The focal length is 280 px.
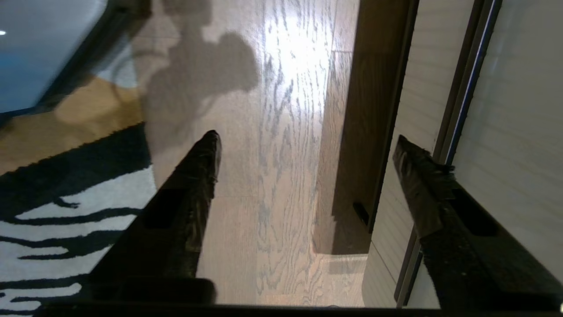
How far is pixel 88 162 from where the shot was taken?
548 mm

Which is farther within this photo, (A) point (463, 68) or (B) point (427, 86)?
(B) point (427, 86)

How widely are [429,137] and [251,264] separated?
519 mm

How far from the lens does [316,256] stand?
2.361 ft

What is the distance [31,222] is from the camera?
22.71 inches

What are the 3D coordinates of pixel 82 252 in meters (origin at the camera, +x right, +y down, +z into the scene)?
(-0.442, 0.204, 0.621)

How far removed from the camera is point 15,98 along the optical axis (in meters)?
0.289

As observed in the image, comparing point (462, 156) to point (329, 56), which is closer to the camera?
point (462, 156)

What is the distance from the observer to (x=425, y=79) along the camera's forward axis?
385mm

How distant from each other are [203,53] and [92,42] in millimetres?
250

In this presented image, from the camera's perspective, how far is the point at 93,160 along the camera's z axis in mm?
548

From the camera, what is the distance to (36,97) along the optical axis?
0.964ft

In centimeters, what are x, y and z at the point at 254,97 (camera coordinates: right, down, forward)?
(-5.3, -11.8, 54.5)

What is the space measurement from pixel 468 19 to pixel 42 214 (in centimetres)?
78.8

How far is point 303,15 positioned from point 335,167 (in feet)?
1.010

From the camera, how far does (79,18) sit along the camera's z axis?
0.253 metres

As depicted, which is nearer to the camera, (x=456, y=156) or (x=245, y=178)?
(x=456, y=156)
